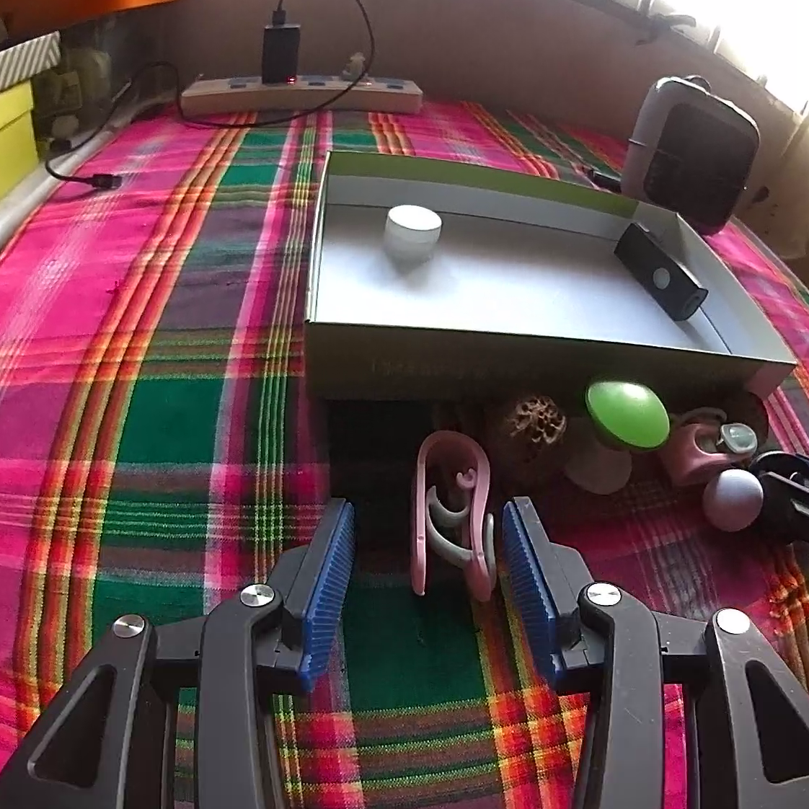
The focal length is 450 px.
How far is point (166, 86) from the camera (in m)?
0.42
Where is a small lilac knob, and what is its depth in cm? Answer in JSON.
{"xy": [732, 497], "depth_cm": 13.7}
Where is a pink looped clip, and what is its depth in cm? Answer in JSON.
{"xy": [453, 520], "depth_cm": 12.2}
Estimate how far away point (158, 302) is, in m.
0.17
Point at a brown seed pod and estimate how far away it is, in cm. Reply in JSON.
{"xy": [533, 422], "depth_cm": 13.1}
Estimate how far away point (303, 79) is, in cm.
38.1
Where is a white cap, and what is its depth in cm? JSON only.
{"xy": [412, 235], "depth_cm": 20.3}
